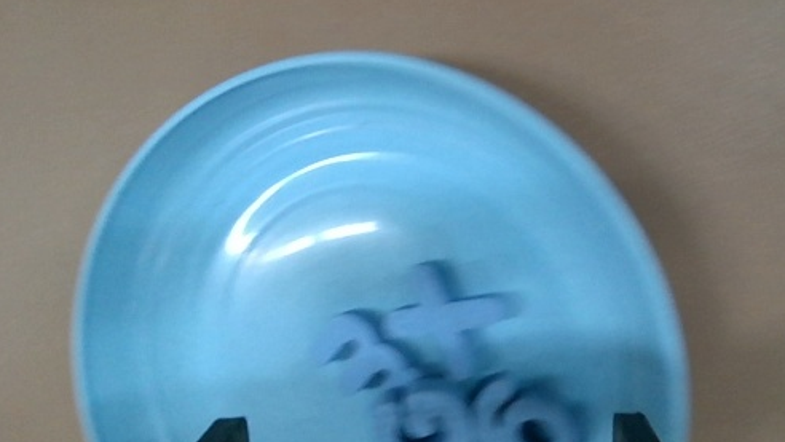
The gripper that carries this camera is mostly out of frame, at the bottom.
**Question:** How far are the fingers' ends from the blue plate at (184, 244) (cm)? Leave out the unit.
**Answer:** 11.1

